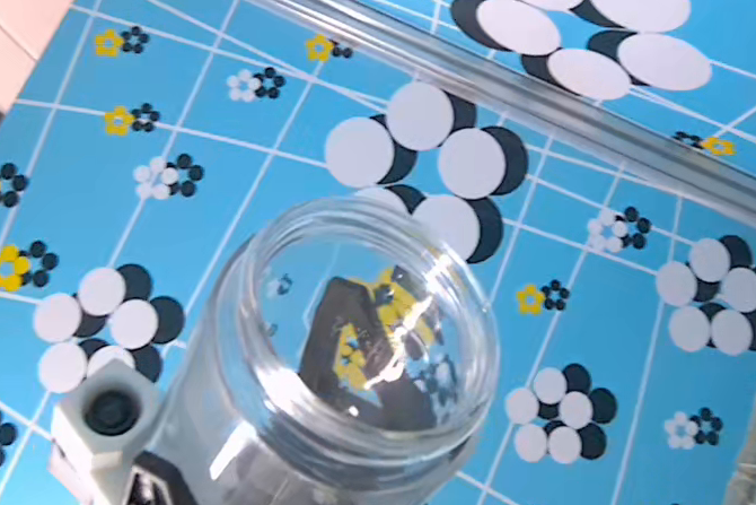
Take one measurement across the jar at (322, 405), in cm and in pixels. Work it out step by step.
Actual size ≈ 7.5 cm
Opposite edges: (209, 299), (426, 502)
Size in pixels = √((426 - 209)² + (502 - 299)²) = 297 px
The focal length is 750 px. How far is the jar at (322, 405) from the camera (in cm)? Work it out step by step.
Distance = focal length × actual size / size in pixels = 750 × 7.5 / 297 = 18.9 cm
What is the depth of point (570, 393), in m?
0.823
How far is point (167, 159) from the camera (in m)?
0.867
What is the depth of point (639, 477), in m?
0.805
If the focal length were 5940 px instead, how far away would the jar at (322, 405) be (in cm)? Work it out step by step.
Distance = focal length × actual size / size in pixels = 5940 × 7.5 / 297 = 150.0 cm
